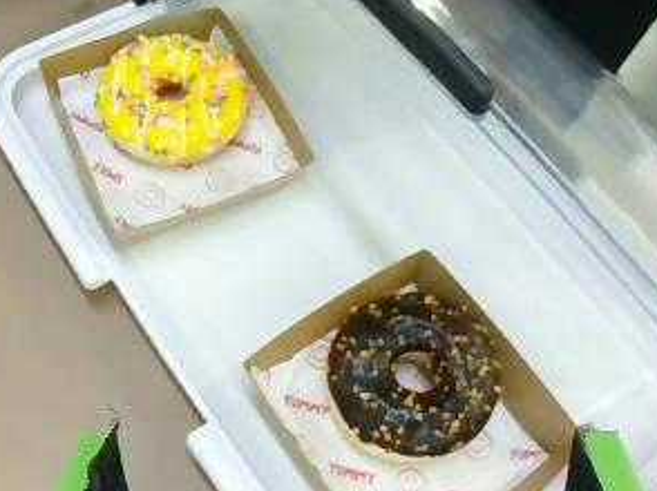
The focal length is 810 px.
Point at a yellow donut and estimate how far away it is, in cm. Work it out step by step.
Location: (173, 97)
Opposite edges: (99, 99), (249, 99)
Apparent size = 249 − 99 = 150 px
Physical size ≈ 9.4 cm
Depth = focal length × physical size / apparent size = 810 × 9.4 / 150 = 50.8 cm
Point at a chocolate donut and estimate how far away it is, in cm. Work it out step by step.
Location: (430, 331)
Opposite edges: (329, 374), (497, 374)
Apparent size = 497 − 329 = 168 px
Physical size ≈ 9.1 cm
Depth = focal length × physical size / apparent size = 810 × 9.1 / 168 = 43.9 cm
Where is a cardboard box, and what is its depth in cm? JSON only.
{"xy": [530, 398], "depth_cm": 43.0}
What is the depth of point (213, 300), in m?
0.45
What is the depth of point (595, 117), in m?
0.33
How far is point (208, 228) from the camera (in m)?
0.48
